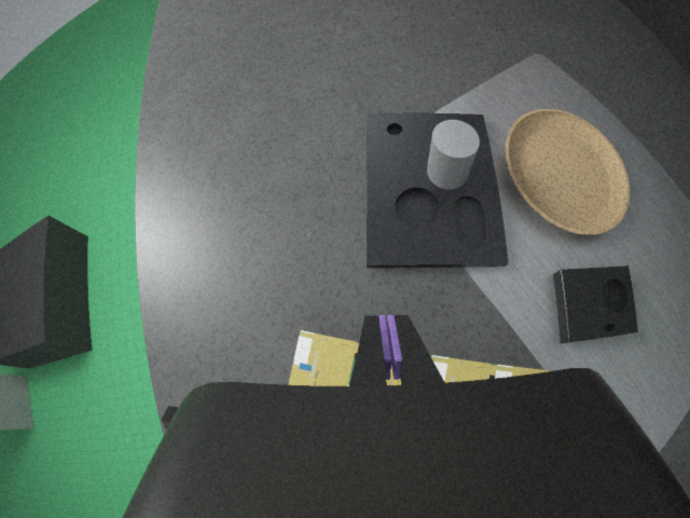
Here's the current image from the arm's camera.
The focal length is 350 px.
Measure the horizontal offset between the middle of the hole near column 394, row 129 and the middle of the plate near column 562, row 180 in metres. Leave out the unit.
0.210
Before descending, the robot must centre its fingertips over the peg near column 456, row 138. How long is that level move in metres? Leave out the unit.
0.191
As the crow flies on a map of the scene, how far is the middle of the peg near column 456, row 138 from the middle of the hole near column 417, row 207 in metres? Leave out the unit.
0.054
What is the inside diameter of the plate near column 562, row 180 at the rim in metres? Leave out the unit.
0.160
